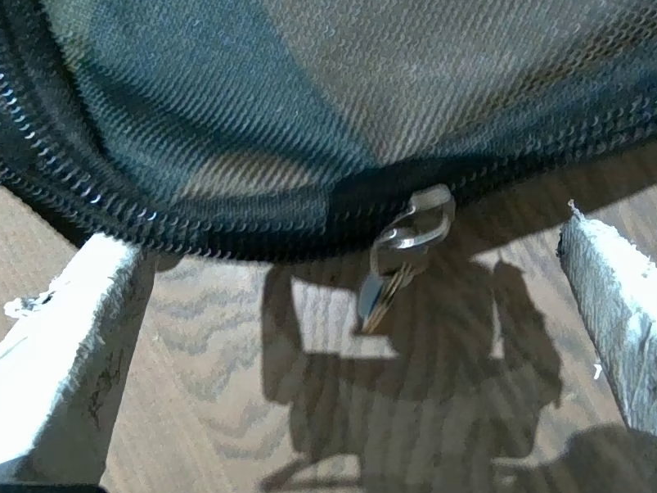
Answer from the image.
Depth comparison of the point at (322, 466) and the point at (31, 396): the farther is the point at (322, 466).
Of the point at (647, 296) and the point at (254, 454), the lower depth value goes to the point at (647, 296).
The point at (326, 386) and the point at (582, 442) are 12.0 cm apart.
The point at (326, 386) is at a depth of 25.1 cm.
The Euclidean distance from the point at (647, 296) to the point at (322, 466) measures 20.0 cm.
